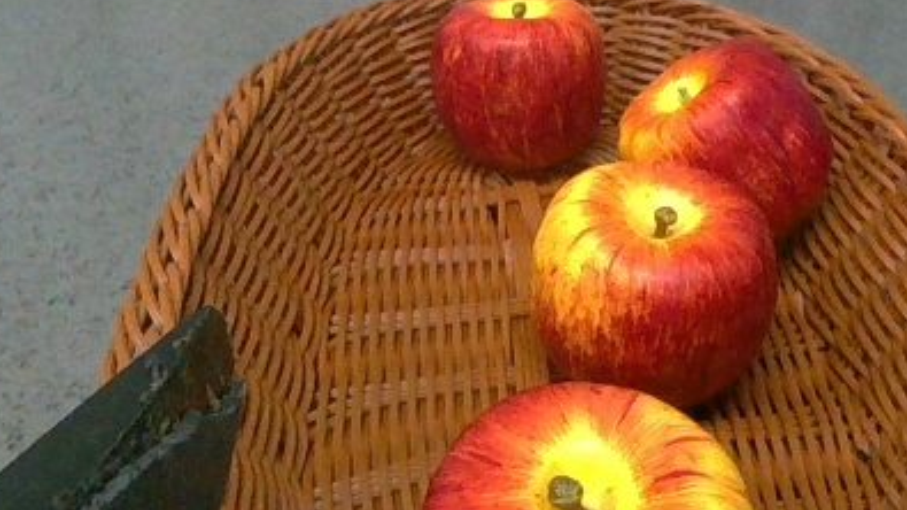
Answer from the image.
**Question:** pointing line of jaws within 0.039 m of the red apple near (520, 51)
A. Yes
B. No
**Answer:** B. No

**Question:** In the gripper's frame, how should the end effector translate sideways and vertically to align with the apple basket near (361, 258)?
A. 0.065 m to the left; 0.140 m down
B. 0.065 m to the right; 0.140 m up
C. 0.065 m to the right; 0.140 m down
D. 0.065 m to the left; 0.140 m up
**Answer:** A. 0.065 m to the left; 0.140 m down

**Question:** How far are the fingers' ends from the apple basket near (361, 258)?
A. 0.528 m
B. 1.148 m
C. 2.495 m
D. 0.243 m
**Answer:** D. 0.243 m

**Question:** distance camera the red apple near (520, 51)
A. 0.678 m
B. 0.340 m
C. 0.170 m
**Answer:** B. 0.340 m

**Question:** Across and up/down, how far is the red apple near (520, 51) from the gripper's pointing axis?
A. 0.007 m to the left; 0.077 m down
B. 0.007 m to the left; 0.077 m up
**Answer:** A. 0.007 m to the left; 0.077 m down

